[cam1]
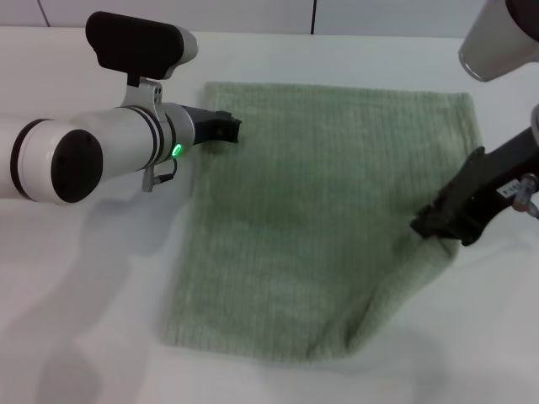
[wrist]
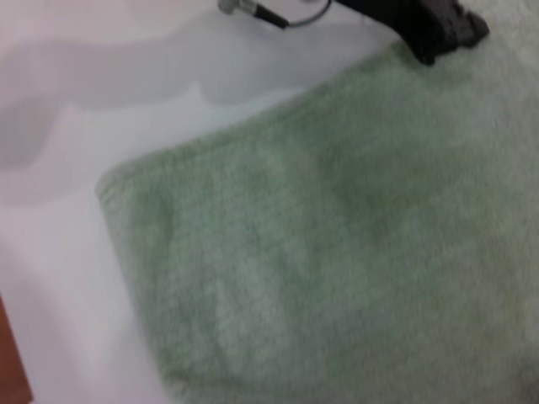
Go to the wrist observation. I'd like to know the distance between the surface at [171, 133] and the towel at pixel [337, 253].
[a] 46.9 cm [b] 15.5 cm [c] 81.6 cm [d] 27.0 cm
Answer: [b] 15.5 cm
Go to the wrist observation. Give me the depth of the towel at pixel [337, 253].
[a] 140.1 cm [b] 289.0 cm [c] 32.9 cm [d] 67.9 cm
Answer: [c] 32.9 cm
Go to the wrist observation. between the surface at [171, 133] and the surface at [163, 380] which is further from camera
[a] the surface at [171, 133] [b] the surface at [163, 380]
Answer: [a] the surface at [171, 133]
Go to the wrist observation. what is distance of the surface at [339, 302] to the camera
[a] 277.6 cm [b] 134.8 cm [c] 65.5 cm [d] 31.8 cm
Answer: [d] 31.8 cm
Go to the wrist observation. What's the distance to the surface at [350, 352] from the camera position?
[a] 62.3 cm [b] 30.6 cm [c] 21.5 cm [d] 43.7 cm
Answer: [b] 30.6 cm
